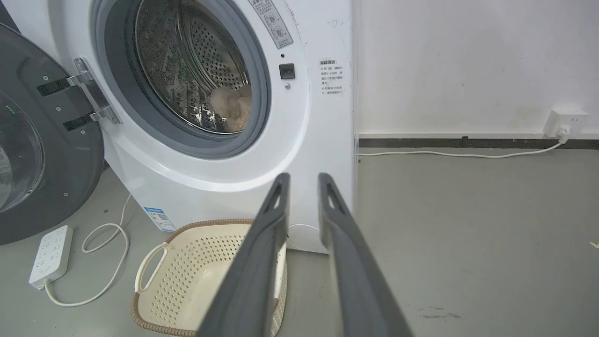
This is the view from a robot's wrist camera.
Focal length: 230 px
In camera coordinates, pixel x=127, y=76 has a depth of 458 millimeters.
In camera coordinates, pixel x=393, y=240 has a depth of 622 millimeters.
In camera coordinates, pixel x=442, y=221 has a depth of 642 millimeters.
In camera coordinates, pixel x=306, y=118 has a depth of 366 millimeters.
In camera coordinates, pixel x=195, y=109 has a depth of 603 millimeters.
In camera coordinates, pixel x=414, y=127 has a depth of 869 millimeters.
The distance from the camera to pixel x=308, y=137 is 378 millimeters.
